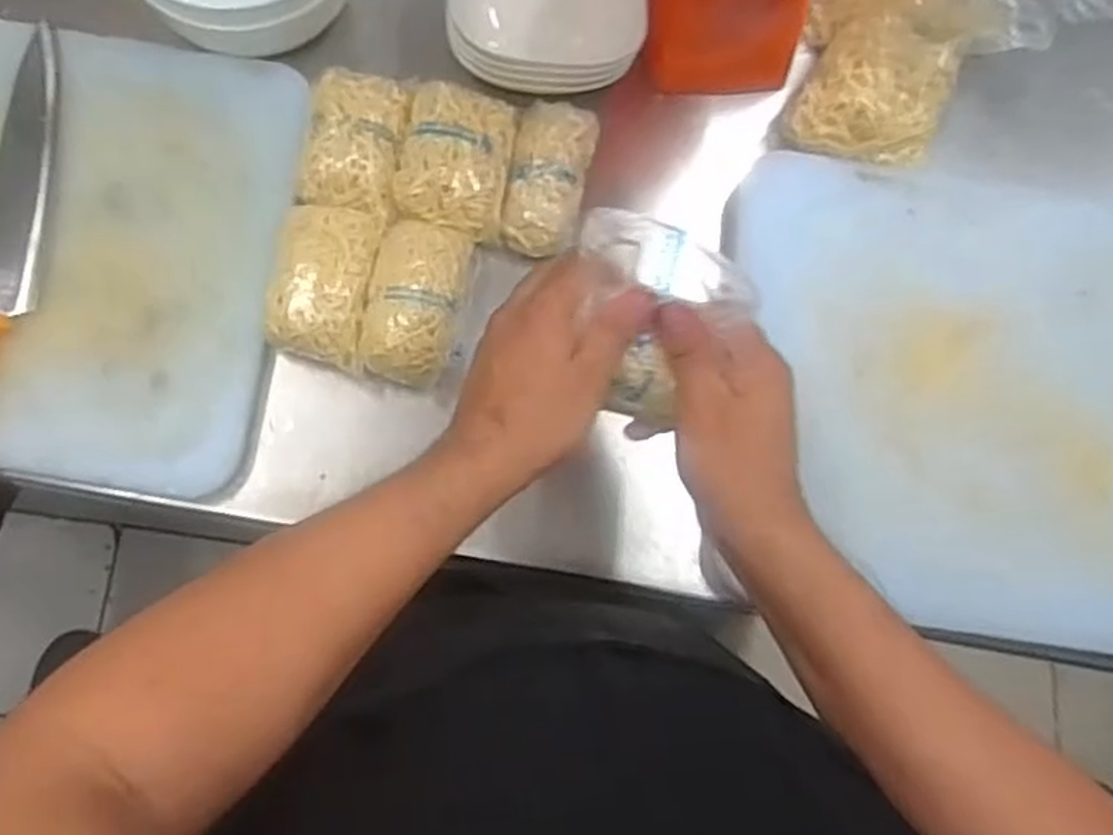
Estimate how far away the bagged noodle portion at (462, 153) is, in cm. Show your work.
Opposite edges: (467, 87), (440, 225)
Physical size ≈ 10.5 cm
Apparent size = sqrt((467 - 440)^2 + (225 - 87)^2) = 141 px
Focal length ≈ 920 px
Depth = focal length * physical size / apparent size = 920 * 10.5 / 141 = 68.5 cm
